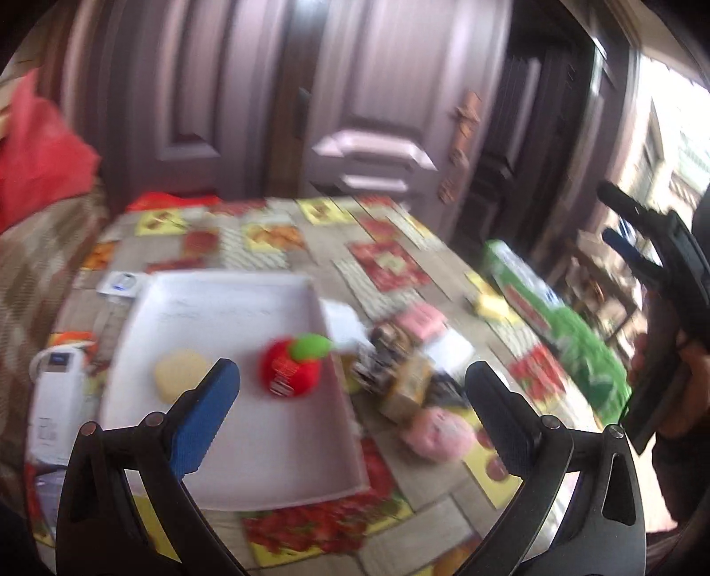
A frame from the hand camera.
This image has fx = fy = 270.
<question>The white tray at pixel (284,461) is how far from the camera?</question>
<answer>0.226 m</answer>
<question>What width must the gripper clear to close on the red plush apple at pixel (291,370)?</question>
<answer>0.064 m</answer>
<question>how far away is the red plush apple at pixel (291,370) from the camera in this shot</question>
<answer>0.264 m</answer>
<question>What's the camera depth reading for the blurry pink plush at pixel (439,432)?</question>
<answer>0.242 m</answer>
